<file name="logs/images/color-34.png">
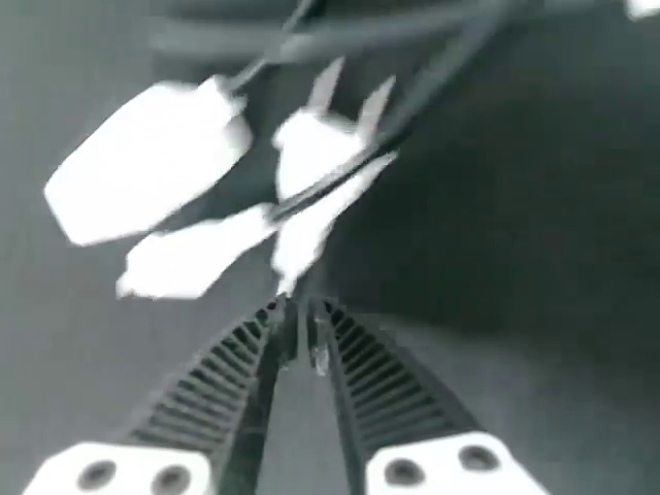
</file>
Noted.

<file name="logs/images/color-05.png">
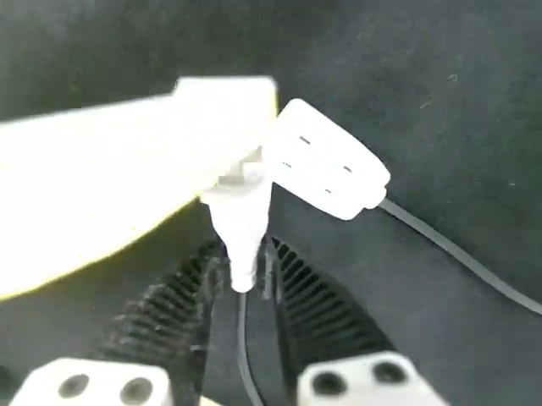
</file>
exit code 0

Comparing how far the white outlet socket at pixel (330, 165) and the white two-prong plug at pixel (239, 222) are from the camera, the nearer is the white two-prong plug.
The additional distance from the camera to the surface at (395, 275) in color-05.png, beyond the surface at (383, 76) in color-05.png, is 0.038 metres.
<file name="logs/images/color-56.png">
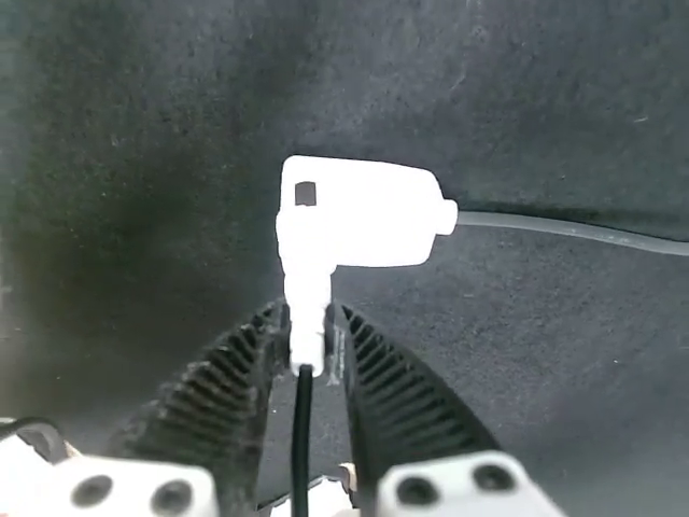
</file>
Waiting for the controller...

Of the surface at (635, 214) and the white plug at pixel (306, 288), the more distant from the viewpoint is the surface at (635, 214).
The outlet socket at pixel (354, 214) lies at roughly 0.146 metres from the camera.
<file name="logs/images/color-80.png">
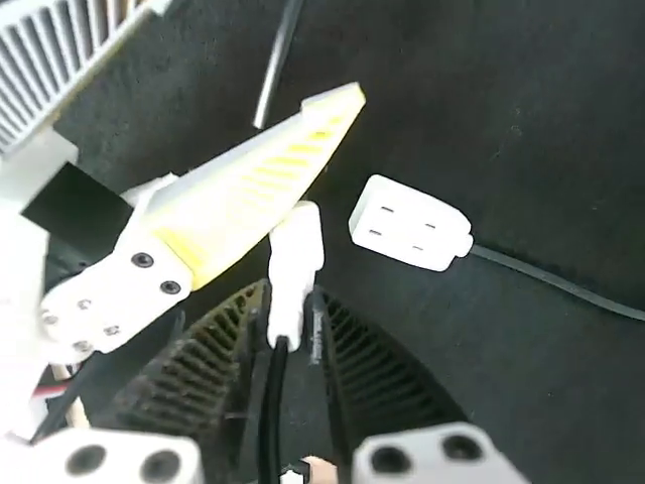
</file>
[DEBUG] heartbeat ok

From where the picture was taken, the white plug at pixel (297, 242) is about 0.129 metres away.
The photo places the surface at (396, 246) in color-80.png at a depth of 0.204 metres.
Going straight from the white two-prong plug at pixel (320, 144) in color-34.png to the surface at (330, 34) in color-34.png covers 0.025 metres.
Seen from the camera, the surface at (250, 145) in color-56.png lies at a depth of 0.154 metres.
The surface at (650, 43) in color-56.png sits 0.131 metres from the camera.
